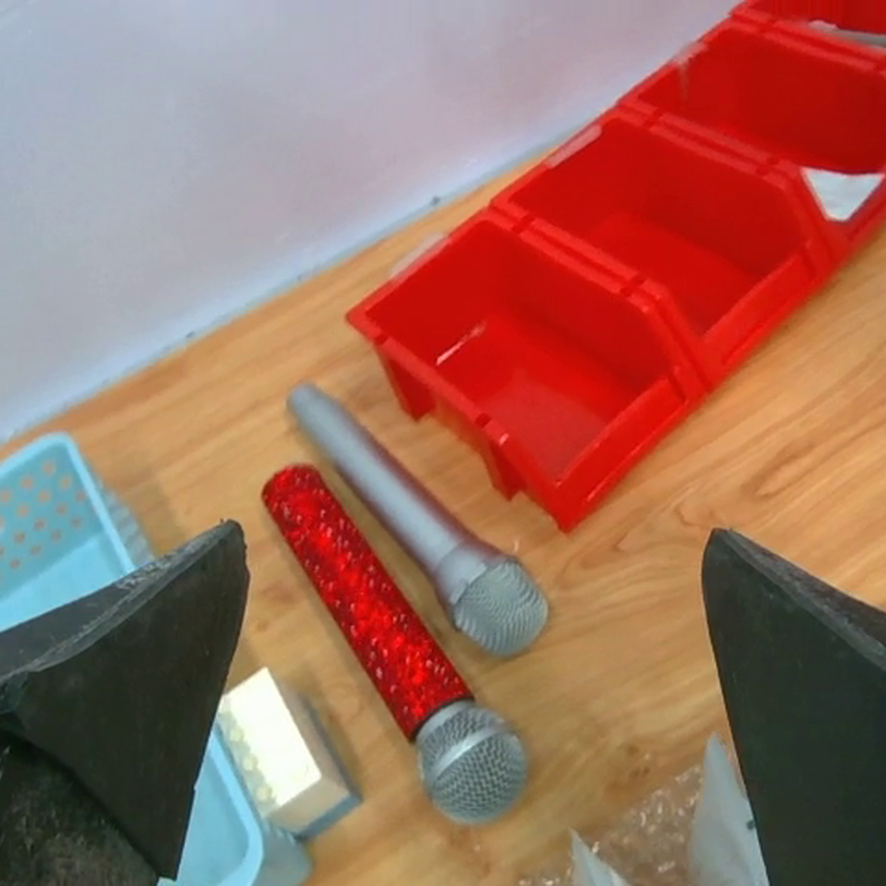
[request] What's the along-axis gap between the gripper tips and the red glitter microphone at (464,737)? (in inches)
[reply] 1.8 inches
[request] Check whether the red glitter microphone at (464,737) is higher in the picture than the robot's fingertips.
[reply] no
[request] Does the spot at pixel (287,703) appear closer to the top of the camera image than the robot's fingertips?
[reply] no
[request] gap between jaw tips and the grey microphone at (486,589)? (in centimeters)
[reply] 25.6 centimeters
